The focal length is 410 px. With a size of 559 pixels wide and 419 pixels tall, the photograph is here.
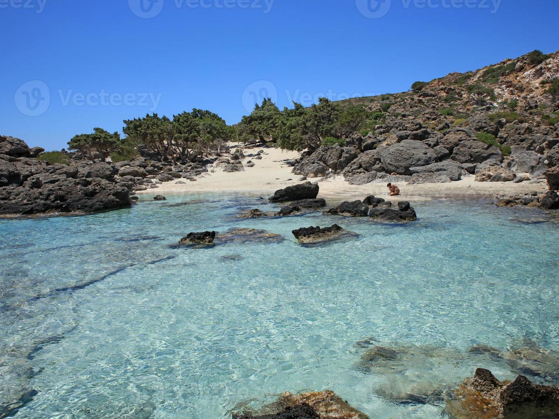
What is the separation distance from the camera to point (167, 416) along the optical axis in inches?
172

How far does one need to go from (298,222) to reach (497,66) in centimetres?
7226

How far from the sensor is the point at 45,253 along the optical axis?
11840mm

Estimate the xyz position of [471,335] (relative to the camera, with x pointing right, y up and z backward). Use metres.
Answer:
(2.76, -1.82, -5.87)

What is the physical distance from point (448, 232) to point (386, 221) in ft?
8.58

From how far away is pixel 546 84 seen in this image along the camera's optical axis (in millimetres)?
57586

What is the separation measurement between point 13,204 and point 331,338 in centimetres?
1963

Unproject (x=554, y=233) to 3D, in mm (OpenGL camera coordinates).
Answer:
(7875, -679, -11621)

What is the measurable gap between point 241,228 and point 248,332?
8.11 meters

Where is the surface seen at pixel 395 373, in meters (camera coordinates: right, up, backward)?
(1.39, -1.96, -4.90)

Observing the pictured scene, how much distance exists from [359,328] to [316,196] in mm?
15804

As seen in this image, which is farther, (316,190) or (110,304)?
(316,190)

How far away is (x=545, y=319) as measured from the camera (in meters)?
6.28

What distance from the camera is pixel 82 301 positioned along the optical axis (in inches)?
309

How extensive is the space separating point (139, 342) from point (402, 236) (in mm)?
8647

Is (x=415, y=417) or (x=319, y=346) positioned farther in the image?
(x=319, y=346)

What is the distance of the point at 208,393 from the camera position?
4.77 m

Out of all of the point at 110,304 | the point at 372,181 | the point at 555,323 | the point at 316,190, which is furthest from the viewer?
the point at 372,181

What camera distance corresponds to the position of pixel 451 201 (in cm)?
1897

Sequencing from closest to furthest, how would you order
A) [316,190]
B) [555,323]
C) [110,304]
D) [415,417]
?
[415,417], [555,323], [110,304], [316,190]

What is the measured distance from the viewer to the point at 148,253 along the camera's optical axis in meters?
11.5

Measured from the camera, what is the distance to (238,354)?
5.64 meters

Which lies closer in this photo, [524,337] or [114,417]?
[114,417]
